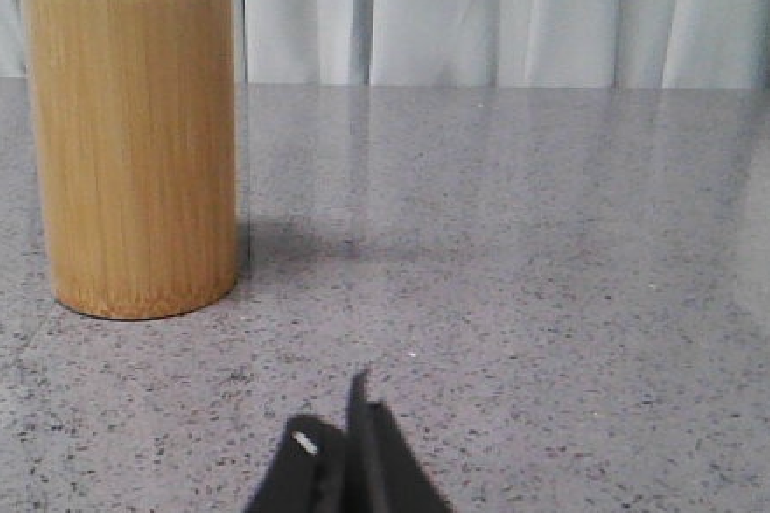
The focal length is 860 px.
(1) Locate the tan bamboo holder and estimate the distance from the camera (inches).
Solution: 133,144, 12.8 inches
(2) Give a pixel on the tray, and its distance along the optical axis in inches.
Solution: I don't see any tray in this image.
